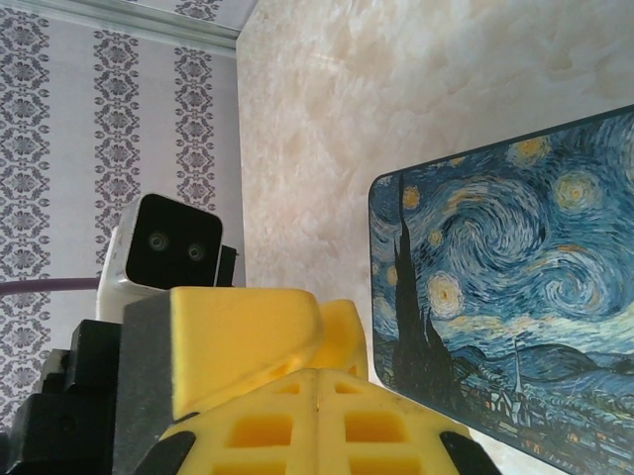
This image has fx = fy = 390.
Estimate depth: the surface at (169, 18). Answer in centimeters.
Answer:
About 70.4 centimeters from the camera.
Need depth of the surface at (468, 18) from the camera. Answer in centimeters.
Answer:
The surface at (468, 18) sits about 26.6 centimeters away.
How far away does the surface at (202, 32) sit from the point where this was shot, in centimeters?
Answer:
Roughly 73.6 centimeters.
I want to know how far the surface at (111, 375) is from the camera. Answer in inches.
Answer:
5.1 inches or so.
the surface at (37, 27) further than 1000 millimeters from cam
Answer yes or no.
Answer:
no
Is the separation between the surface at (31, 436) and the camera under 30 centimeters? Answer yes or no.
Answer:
yes
